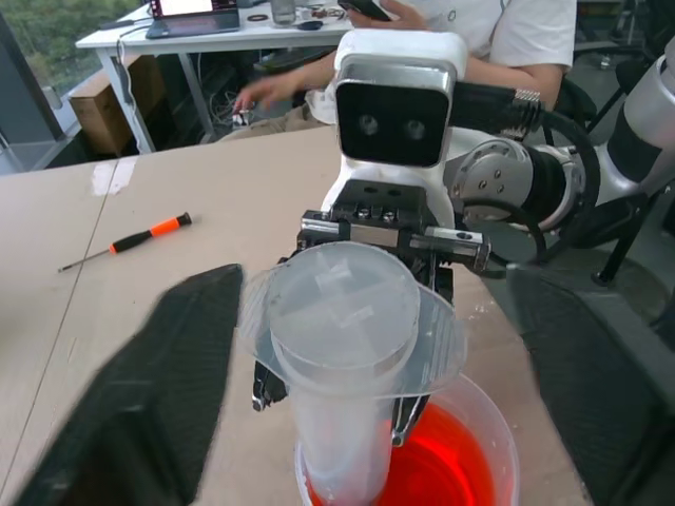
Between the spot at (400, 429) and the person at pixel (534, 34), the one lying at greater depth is the person at pixel (534, 34).
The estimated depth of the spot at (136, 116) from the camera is 1305 mm.
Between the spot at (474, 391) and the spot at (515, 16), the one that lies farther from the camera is the spot at (515, 16).
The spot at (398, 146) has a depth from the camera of 163 mm.
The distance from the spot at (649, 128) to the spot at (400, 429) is 257 mm.
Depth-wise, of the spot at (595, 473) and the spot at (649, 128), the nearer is the spot at (595, 473).
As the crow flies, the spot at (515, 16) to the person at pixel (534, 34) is 50 mm.
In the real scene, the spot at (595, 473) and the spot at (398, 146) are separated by 124 mm, point to point.
